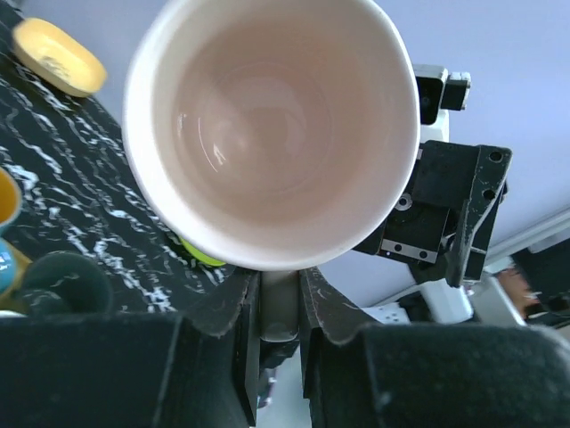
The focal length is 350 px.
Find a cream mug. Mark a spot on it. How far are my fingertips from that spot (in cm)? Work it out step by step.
Where the fingertips would meet: pixel (281, 262), depth: about 14.9 cm
Cream mug: pixel (272, 118), depth: about 12.5 cm
Forward = object depth - fingertip depth = 12.5 - 14.9 = -2.4 cm
Right of the fingertips: about -0.3 cm
Down from the fingertips: about -5.5 cm
Total distance = sqrt(forward^2 + right^2 + down^2) = sqrt((-2.4)^2 + (-0.3)^2 + (-5.5)^2) = 6.0 cm
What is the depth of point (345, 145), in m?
0.125
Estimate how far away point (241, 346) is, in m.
0.073
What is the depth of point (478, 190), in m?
0.232
